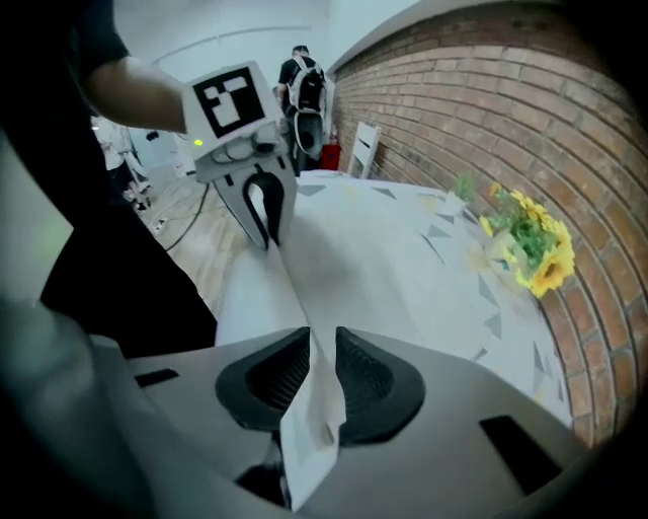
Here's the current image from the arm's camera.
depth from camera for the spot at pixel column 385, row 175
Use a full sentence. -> Looking through the camera, the spot at pixel column 385, row 175 is about 31.7 in away.
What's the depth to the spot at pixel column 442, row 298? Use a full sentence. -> The camera depth at the spot at pixel column 442, row 298 is 7.2 in.
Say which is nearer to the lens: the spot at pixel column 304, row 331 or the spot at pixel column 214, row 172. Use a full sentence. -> For the spot at pixel column 304, row 331 versus the spot at pixel column 214, row 172, closer to the camera is the spot at pixel column 304, row 331.
